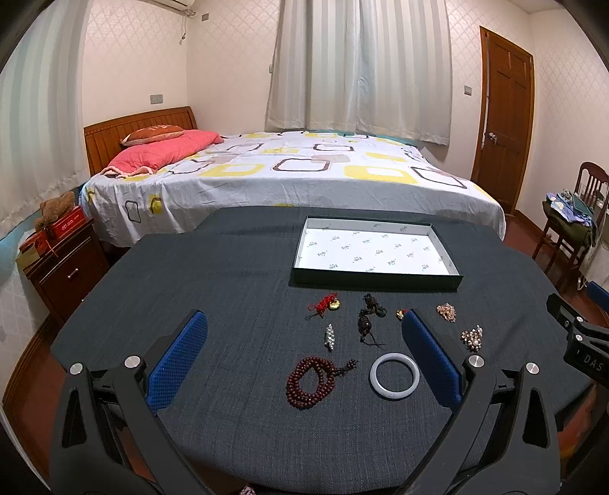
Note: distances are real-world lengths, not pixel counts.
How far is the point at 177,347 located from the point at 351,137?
6.282ft

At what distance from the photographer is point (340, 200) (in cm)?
73.4

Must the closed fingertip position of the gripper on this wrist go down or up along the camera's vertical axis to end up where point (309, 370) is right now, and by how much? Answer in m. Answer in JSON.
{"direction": "down", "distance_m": 0.128}

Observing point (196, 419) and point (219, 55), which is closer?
point (196, 419)

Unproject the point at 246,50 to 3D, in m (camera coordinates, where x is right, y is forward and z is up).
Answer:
(-0.544, 1.565, 1.809)

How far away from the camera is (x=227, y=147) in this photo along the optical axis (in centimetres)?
141.9

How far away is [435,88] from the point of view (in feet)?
4.830

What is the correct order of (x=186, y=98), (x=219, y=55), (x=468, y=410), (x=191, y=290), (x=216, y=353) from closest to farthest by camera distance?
(x=468, y=410), (x=216, y=353), (x=191, y=290), (x=219, y=55), (x=186, y=98)

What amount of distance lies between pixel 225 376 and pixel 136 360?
24.3cm

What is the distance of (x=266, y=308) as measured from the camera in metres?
0.371

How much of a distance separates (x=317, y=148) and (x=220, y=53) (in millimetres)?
1612

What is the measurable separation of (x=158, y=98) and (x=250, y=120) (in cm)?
92.4

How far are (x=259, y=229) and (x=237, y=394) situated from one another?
43.6cm

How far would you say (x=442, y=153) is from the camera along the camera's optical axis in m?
1.837

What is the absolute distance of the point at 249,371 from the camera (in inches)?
10.76

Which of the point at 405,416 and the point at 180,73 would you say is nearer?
the point at 405,416

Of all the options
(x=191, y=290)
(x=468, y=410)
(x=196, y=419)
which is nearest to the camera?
(x=468, y=410)

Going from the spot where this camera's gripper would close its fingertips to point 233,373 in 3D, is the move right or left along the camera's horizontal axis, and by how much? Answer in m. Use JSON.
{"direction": "left", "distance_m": 0.094}

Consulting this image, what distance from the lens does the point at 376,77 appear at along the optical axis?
1.507 m

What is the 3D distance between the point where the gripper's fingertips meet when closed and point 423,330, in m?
0.067

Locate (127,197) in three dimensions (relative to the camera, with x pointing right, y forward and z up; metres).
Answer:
(-0.809, 0.833, 0.224)

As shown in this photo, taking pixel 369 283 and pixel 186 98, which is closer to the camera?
pixel 369 283

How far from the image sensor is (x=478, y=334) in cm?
28.2

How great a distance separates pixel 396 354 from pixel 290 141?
1.497m

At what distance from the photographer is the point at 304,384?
0.853 ft

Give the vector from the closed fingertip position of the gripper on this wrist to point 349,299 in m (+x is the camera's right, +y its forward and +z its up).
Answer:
(0.075, 0.256, -0.056)

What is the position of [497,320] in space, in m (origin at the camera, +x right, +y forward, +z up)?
(0.360, 0.311, -0.138)
